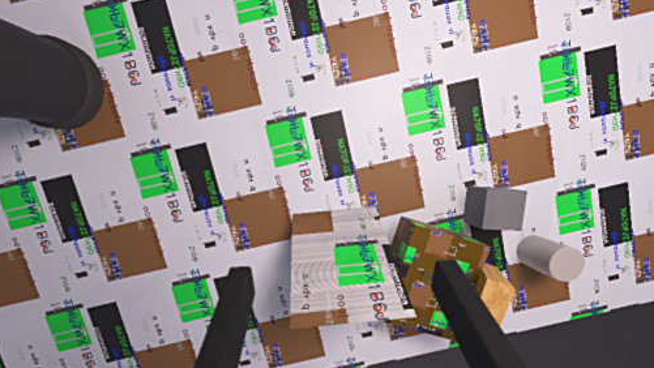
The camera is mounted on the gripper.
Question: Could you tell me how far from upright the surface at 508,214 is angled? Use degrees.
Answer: 90

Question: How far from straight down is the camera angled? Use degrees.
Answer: 5

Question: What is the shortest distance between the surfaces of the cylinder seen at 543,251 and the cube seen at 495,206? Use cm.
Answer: 3.6

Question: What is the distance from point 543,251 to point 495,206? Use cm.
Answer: 7.5

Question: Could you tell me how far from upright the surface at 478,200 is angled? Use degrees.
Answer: 0

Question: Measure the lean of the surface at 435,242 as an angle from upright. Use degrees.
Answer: 90

